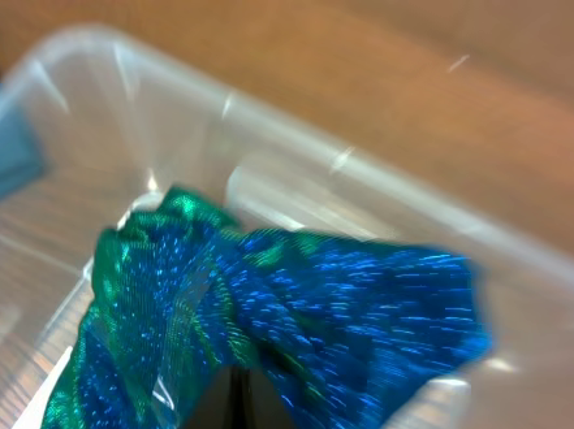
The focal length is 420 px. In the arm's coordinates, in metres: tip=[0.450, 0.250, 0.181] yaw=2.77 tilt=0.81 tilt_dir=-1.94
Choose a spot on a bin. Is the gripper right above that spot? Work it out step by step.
Bin: at (346, 195)
Spot straight below the gripper: (239, 395)
Gap right in the image ≈ 0.044 m
Gap up in the image ≈ 0.076 m
Image right, in the arm's axes = (cos(yaw), sin(yaw)) = (cos(2.77), sin(2.77)) = (-0.932, 0.363)
Image up, in the arm's axes = (-sin(yaw), cos(yaw)) = (-0.363, -0.932)
Move = gap right * image right + gap up * image up = 0.044 * (-0.932, 0.363) + 0.076 * (-0.363, -0.932) = (-0.069, -0.055) m
New position = tip + move = (0.450, 0.250) + (-0.069, -0.055) = (0.381, 0.195) m
Length of the move = sqrt((-0.069)^2 + (-0.055)^2) = 0.088 m
Lined up (within 0.02 m)? 0.088 >= 0.02, so no
